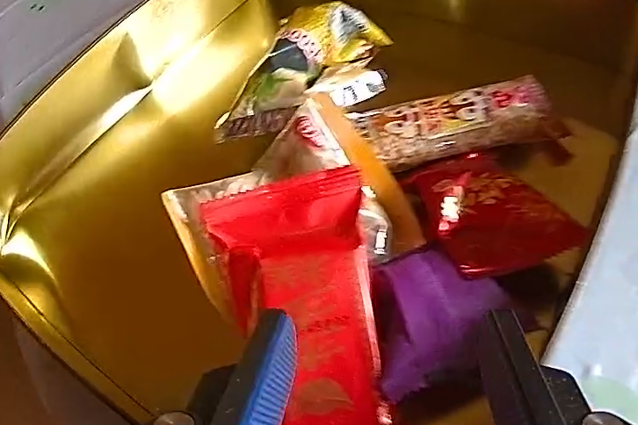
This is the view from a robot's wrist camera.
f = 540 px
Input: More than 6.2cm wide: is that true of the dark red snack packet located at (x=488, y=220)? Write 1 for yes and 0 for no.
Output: 0
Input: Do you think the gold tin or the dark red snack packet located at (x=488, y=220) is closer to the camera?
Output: dark red snack packet
